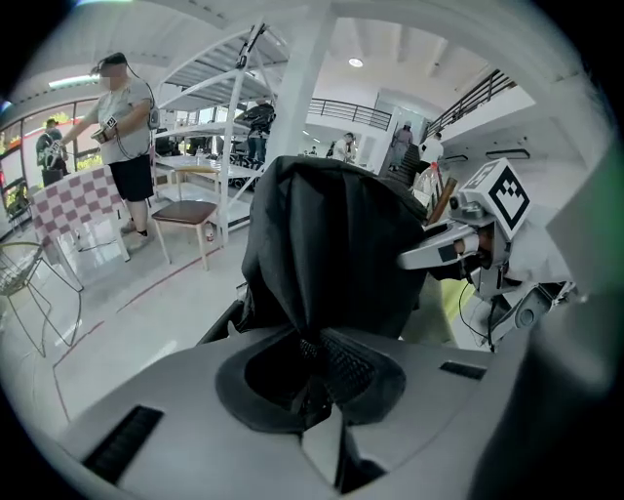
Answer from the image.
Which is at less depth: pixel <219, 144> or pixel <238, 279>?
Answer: pixel <238, 279>
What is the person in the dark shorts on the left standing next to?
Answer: The person is standing next to a table covered with a checkered cloth.
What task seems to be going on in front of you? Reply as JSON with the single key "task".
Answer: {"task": "handling a black fabric item with grippers"}
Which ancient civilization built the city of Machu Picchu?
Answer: Machu Picchu was built by the Inca civilization in the 15th century.
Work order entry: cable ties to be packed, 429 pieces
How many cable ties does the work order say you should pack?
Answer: 429 pieces
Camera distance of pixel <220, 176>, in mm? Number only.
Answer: 969
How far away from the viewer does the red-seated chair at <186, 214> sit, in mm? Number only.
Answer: 795
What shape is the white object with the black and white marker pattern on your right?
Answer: Roughly a cube
